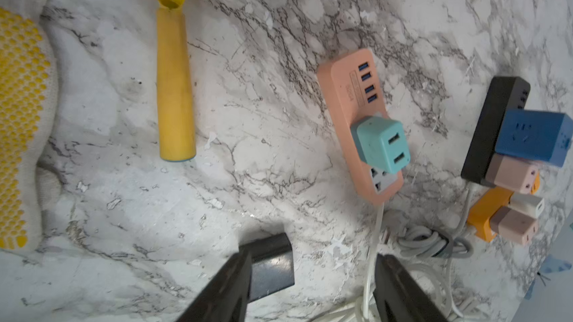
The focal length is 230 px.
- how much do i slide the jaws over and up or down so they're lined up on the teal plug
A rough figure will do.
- right: 6 centimetres / up: 0 centimetres
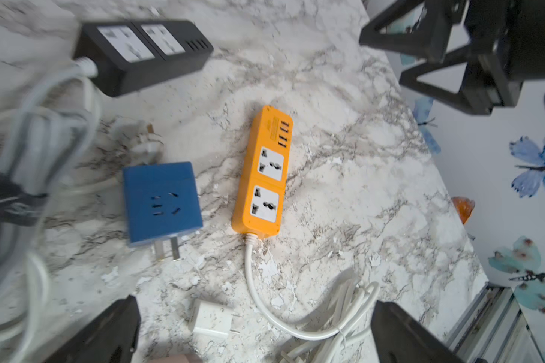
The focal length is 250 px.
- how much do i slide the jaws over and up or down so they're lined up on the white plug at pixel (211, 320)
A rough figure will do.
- left: 4 centimetres / down: 14 centimetres
